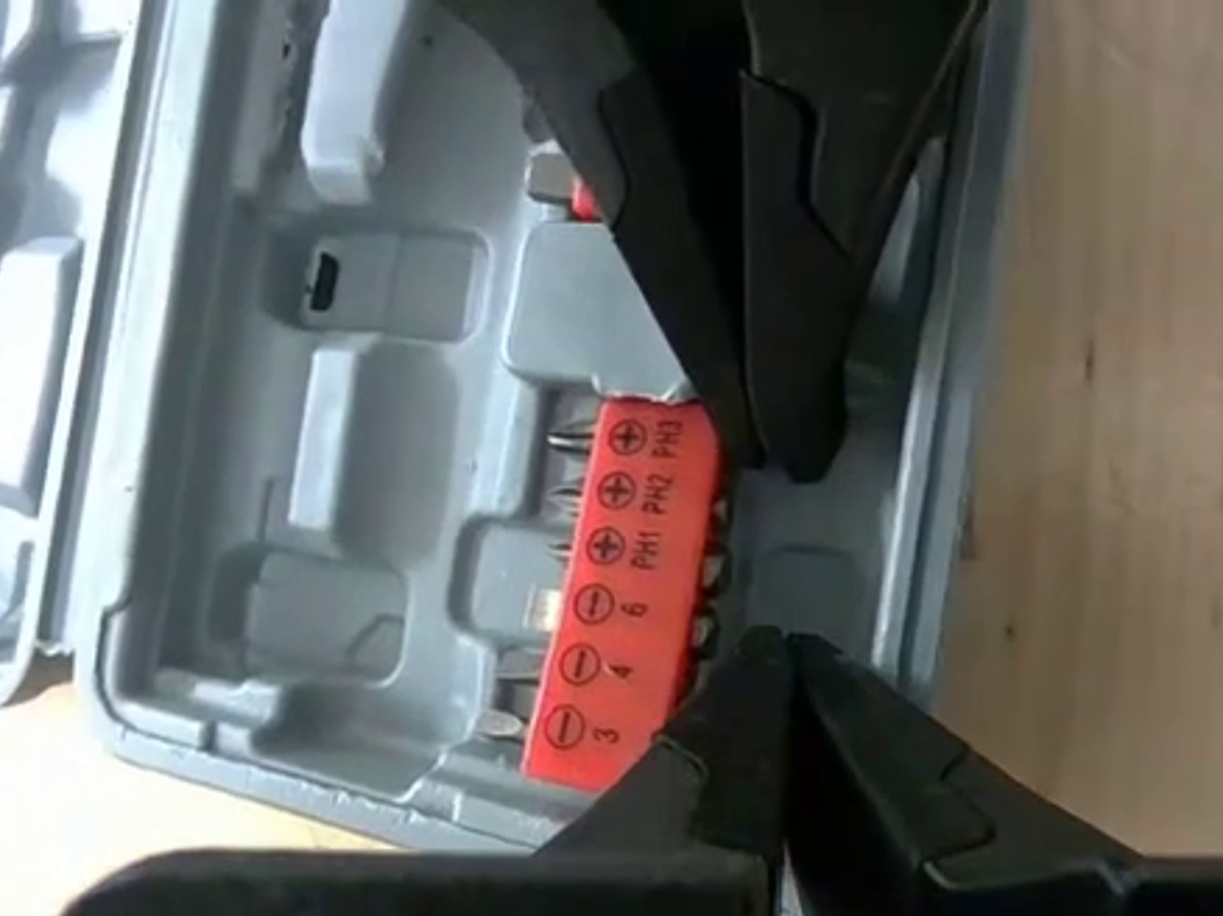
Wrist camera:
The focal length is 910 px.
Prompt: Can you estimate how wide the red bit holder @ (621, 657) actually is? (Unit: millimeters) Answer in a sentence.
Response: Measured across, the red bit holder @ (621, 657) comes to 16 mm.

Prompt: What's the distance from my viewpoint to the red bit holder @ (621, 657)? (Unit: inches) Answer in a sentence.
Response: From the lens, the red bit holder @ (621, 657) is about 4.1 in away.

